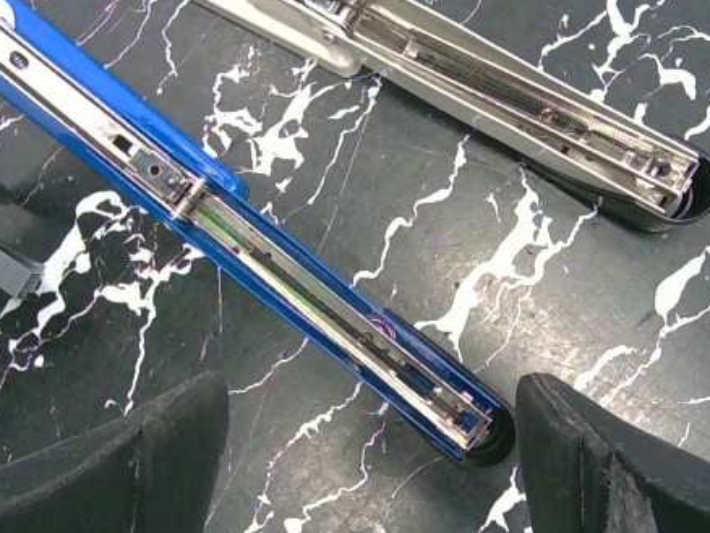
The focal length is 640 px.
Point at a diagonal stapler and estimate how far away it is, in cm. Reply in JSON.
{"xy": [0, 39], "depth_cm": 23.8}
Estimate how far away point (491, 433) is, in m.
0.207
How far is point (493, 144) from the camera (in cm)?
24.3
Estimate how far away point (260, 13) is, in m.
0.250
